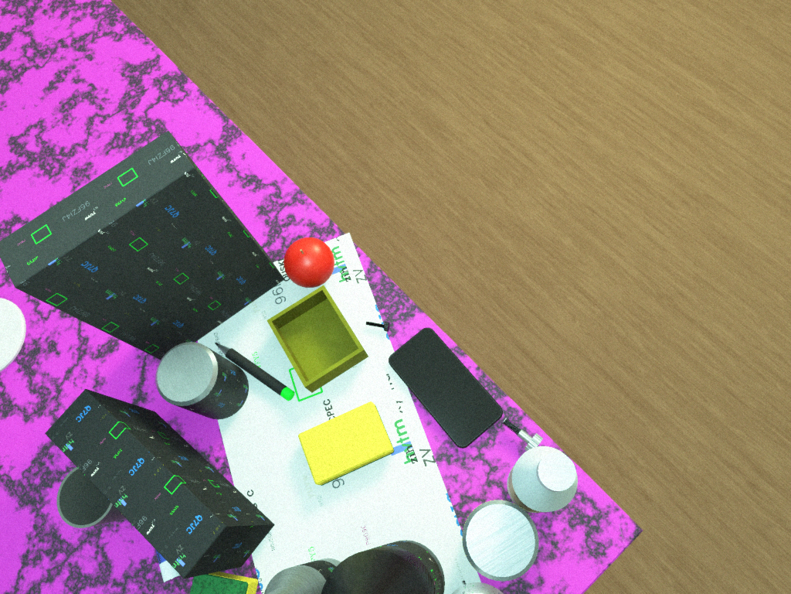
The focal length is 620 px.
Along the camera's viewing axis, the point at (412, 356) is 78 cm out.
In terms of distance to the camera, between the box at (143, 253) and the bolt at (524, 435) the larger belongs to the bolt.
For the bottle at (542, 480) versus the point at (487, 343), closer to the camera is the bottle at (542, 480).
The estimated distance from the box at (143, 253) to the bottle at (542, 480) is 44 cm.
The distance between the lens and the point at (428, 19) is 208 cm.
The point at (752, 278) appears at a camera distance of 165 cm.
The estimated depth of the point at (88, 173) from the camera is 95 cm.
